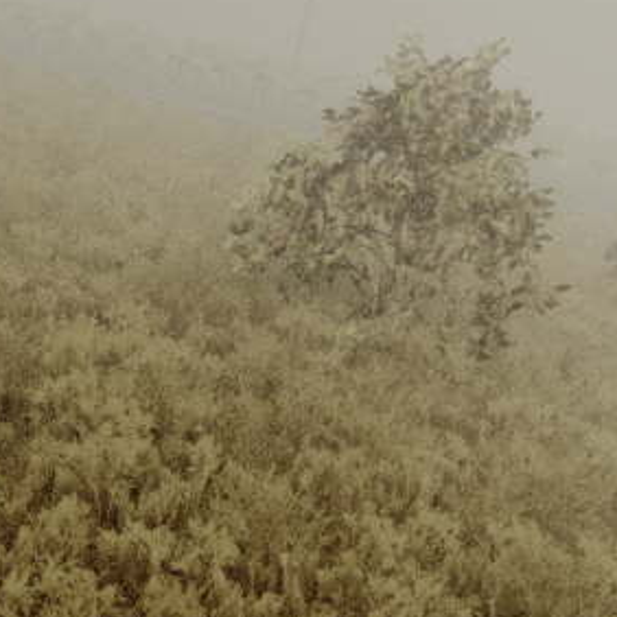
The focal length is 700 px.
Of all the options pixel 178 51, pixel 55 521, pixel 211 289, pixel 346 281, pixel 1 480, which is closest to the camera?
pixel 55 521

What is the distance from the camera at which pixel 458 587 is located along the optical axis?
5049 millimetres

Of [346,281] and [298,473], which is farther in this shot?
[346,281]

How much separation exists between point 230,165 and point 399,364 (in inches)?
380

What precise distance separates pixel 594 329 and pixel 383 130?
3881mm

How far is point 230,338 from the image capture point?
775cm

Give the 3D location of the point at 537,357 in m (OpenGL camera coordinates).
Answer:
(2.93, -0.59, -8.79)

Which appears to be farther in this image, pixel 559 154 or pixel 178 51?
pixel 178 51

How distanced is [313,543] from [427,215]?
4144 millimetres

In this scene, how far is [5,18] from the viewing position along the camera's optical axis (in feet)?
114

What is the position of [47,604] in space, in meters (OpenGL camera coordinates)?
(-1.38, -1.56, -4.02)

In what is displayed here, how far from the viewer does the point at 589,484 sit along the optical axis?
6.26 meters

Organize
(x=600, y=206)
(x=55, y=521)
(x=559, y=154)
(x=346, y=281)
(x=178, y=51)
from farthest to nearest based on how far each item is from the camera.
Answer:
(x=178, y=51), (x=559, y=154), (x=600, y=206), (x=346, y=281), (x=55, y=521)

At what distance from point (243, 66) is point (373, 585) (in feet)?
105

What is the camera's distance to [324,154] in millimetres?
8189

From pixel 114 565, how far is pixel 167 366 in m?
1.82

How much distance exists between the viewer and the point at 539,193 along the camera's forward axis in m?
8.96

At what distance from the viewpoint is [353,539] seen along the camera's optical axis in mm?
5119

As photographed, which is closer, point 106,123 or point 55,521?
point 55,521

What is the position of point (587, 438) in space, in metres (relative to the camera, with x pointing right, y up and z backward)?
(2.81, -1.27, -6.97)

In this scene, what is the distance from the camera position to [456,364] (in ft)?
24.8

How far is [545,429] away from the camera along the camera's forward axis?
671 cm

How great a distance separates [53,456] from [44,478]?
0.62ft
